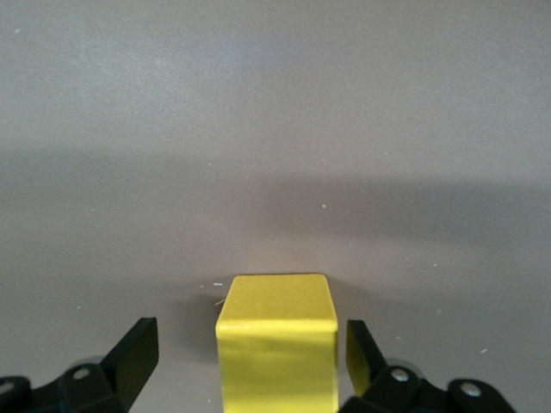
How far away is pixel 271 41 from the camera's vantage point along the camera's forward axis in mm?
155

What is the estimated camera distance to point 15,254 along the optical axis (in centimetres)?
18.6

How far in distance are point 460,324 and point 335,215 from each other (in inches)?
3.66

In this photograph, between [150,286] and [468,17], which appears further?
[150,286]

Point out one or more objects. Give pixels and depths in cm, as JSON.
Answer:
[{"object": "yellow block", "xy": [275, 344], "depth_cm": 13.5}]

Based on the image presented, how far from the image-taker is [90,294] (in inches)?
7.44

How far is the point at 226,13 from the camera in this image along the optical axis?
15.3 cm

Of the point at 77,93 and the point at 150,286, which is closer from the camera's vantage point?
the point at 77,93

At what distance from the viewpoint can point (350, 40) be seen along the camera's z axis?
153 mm

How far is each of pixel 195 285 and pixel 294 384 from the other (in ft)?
0.25

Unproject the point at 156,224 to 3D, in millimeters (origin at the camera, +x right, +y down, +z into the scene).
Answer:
(-65, 9, 178)

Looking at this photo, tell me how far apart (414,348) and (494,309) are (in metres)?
0.05

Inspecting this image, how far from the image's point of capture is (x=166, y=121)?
166mm

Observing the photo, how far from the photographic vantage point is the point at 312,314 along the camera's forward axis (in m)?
0.14

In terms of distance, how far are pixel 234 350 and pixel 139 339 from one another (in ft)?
0.12

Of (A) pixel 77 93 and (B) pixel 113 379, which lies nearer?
(B) pixel 113 379

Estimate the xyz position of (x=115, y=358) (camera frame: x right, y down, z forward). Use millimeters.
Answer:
(-57, 53, 116)

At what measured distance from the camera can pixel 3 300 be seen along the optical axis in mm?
193
